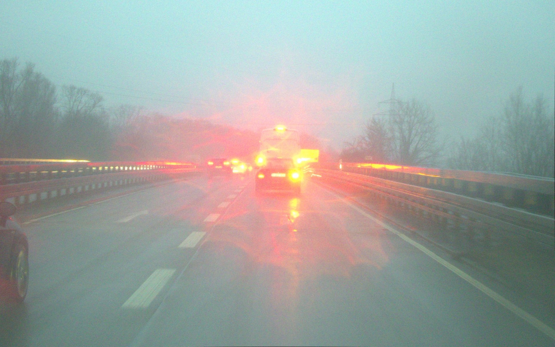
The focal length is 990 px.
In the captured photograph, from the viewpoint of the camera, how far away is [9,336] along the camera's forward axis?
802 centimetres

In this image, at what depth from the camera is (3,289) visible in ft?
28.6

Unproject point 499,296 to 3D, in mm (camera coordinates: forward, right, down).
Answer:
(10781, 2442, 1371)

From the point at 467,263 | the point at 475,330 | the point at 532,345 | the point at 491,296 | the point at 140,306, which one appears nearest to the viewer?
the point at 532,345

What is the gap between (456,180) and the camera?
20.4 m

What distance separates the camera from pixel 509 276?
1219cm

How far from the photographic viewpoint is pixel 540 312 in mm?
9559

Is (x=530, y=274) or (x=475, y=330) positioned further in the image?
(x=530, y=274)

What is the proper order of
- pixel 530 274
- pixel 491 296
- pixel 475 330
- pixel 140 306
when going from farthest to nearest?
pixel 530 274 → pixel 491 296 → pixel 140 306 → pixel 475 330

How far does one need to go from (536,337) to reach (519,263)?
14.1ft

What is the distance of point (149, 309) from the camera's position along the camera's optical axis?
9736 mm

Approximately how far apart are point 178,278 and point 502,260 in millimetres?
4586

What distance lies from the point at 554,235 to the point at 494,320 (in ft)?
9.32

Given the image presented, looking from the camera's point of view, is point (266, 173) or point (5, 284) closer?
point (5, 284)

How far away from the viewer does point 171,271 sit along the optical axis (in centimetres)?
1236

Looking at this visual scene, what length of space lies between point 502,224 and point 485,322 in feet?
14.0

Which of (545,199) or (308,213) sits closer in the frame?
(545,199)

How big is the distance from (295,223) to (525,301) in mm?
25158

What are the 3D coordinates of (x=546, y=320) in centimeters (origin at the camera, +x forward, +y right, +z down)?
(933, 255, 141)

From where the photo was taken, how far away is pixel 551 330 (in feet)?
28.6

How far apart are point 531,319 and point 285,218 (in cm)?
2600

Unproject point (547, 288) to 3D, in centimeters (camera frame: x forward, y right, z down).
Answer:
(1094, 300, 130)

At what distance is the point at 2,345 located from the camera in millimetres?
7591
